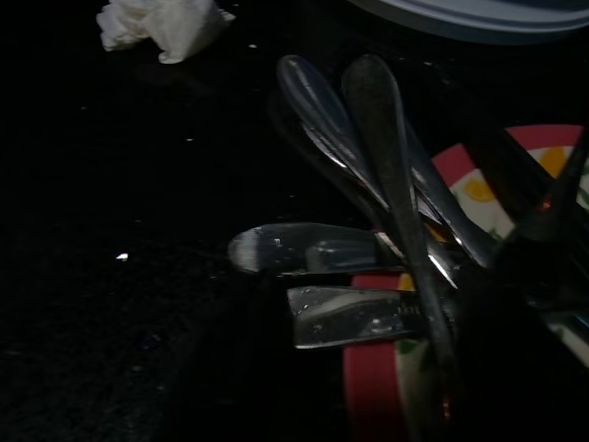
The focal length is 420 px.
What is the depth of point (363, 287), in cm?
12.2
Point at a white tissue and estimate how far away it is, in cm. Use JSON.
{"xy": [183, 20], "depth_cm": 21.6}
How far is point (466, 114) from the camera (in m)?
0.177
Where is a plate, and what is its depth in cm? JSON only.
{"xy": [386, 378], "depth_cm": 10.9}
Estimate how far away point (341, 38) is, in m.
0.247
